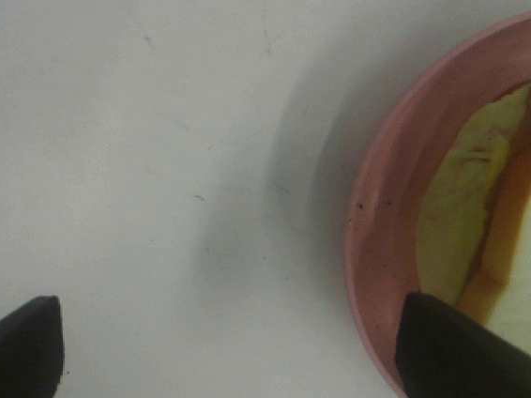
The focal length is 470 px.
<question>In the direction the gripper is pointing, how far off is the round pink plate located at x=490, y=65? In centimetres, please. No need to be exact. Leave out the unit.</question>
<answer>12</answer>
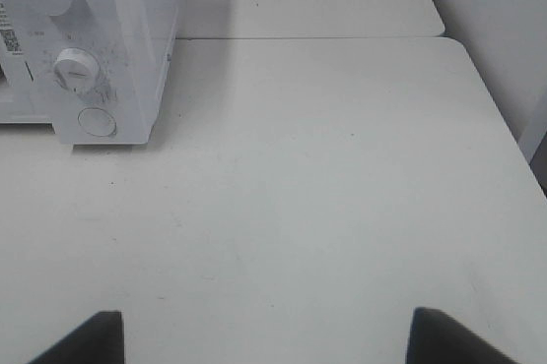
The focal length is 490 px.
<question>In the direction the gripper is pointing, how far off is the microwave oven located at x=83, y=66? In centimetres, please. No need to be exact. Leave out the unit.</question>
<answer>35</answer>
